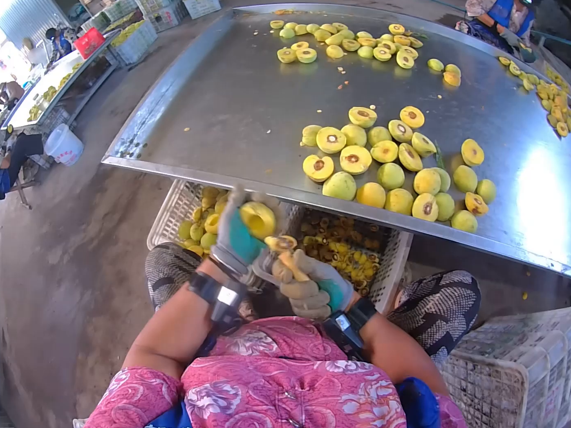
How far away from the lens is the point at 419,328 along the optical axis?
35.0cm

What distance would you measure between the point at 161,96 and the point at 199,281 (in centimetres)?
74.4

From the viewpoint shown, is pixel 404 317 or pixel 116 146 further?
pixel 116 146

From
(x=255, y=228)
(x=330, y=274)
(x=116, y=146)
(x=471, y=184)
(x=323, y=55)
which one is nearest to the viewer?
(x=330, y=274)

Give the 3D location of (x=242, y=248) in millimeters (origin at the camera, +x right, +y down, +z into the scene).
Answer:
(-68, 55, 394)

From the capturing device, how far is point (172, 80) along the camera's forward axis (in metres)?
0.80

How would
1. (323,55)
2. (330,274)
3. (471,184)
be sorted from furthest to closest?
(323,55) → (471,184) → (330,274)

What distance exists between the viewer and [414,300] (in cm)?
39.7

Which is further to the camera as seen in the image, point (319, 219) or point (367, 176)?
point (319, 219)

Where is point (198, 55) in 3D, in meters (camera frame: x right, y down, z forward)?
(-0.350, -0.678, 0.860)

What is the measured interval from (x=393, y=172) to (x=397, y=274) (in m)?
0.24

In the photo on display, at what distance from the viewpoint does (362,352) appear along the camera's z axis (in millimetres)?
321

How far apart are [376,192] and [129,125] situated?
2.486 feet

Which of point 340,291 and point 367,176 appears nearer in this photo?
point 340,291

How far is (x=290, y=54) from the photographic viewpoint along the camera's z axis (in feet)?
2.35

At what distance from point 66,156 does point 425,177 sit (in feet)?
6.62

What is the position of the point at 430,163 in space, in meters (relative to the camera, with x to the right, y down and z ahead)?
(0.352, -0.122, 0.526)

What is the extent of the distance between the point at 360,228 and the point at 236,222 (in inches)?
23.19

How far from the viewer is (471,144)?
47.6 cm

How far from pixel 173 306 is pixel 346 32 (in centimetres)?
100.3

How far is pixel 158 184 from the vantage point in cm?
111.3

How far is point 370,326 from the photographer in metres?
0.34

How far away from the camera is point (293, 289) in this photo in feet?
1.14
